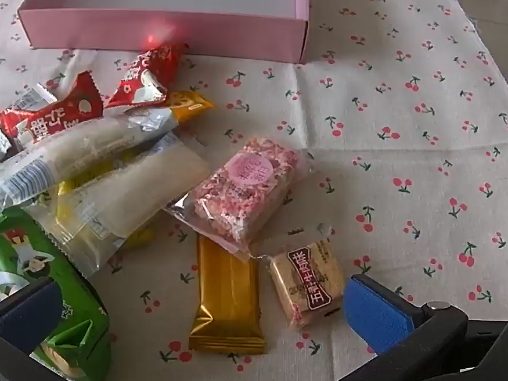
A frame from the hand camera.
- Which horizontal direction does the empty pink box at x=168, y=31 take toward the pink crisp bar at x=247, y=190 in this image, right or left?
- right
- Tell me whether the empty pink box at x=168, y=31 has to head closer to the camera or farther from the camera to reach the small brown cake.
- closer
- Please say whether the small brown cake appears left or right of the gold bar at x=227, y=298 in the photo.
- right
